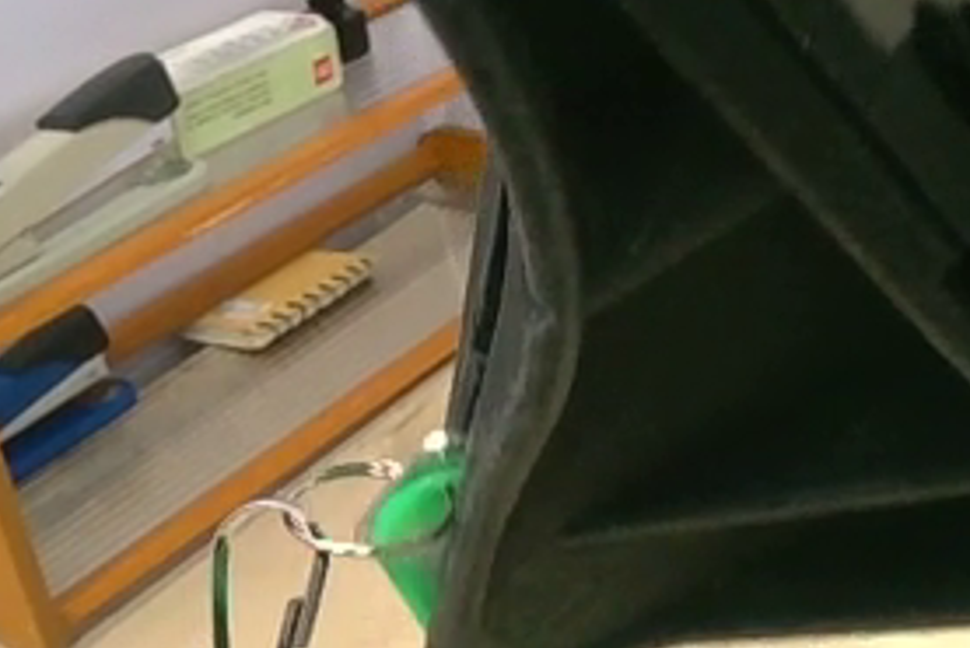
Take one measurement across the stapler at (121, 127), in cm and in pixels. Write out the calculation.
True size: about 6.3 cm
Edges: (93, 78), (168, 209)
Size in the image = sqrt((168 - 93)^2 + (209 - 78)^2) = 151 px
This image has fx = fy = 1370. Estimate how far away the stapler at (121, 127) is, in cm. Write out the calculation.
Distance from the camera = focal length * true size / size in the image = 1370 * 6.3 / 151 = 57.2 cm
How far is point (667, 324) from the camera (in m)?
0.112
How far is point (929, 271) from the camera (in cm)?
8.5
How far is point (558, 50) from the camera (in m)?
0.080
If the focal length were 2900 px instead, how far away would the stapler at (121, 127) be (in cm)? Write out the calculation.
Distance from the camera = focal length * true size / size in the image = 2900 * 6.3 / 151 = 121.0 cm
